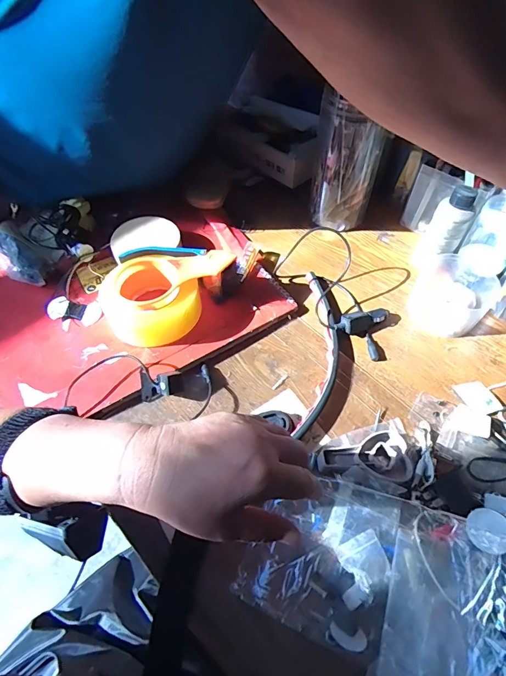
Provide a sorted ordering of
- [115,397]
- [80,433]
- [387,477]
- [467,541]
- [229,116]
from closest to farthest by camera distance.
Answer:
[80,433]
[467,541]
[387,477]
[115,397]
[229,116]

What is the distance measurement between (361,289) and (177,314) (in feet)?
0.897

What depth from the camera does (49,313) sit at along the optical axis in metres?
0.481

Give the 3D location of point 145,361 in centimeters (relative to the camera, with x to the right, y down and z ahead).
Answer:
(-13.0, 2.8, 44.9)

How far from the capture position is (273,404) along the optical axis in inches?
17.18

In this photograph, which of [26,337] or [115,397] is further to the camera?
[26,337]

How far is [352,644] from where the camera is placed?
0.998 ft

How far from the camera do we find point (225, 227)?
1.950 feet

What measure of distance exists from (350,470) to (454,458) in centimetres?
11.7

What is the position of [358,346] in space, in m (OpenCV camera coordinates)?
(0.139, 0.011, 0.492)

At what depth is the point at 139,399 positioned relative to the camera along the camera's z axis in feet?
1.412

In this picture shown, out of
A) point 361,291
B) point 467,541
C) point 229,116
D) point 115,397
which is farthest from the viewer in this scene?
point 229,116

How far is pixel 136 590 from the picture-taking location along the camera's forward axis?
1.597 feet

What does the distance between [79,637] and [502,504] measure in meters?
0.484

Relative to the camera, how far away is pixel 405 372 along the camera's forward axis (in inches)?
18.56

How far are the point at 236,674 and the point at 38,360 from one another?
387 mm

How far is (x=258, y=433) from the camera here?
0.242m

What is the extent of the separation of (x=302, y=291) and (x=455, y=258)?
224mm

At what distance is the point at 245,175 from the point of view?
2.305 feet

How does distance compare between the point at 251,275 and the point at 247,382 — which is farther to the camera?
the point at 251,275

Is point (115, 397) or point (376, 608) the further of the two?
point (115, 397)

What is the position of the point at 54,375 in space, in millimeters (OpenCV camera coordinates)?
(-238, 45, 445)
